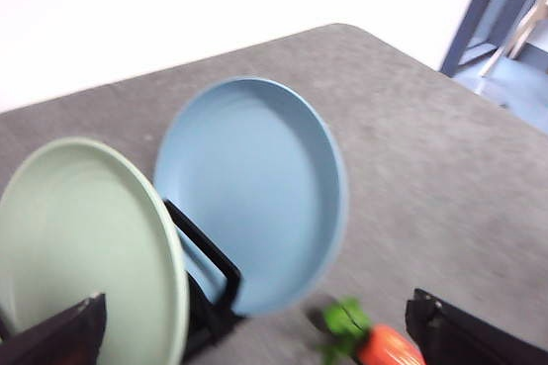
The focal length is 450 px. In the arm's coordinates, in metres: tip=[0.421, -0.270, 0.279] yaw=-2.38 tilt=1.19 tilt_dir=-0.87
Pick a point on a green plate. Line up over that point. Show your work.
Green plate: at (81, 228)
Where the gripper would land: below the image
Gap right in the image: about -0.112 m
Gap up in the image: about 0.161 m
Image right, in the arm's axes = (cos(yaw), sin(yaw)) = (cos(-2.38), sin(-2.38)) = (-0.724, -0.690)
Image up, in the arm's axes = (-sin(yaw), cos(yaw)) = (0.690, -0.724)
Move = gap right * image right + gap up * image up = -0.112 * (-0.724, -0.690) + 0.161 * (0.690, -0.724) = (0.192, -0.039) m
New position = tip + move = (0.421, -0.270) + (0.192, -0.039) = (0.613, -0.309) m
Length of the move = sqrt(0.192^2 + (-0.039)^2) = 0.196 m
Lined up already (within 0.02 m)? 0.196 >= 0.02, so no
